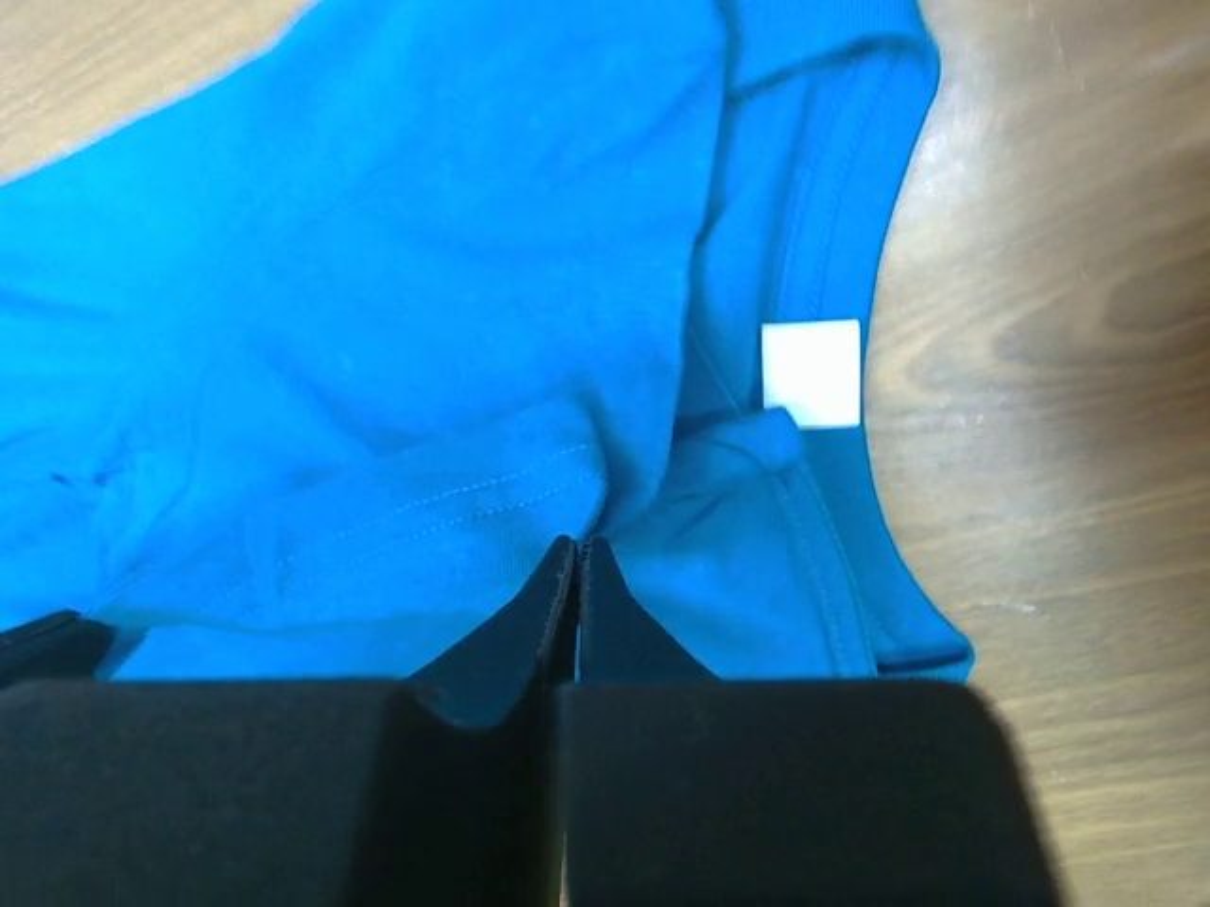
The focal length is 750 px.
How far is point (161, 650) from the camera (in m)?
0.214
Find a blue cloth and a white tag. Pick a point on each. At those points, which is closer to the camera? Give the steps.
Blue cloth: at (401, 310), depth ≈ 20.3 cm
White tag: at (813, 358), depth ≈ 18.1 cm
Depths: 18.1 < 20.3
Answer: white tag
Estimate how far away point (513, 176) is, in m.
0.186
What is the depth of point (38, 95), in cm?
22.6
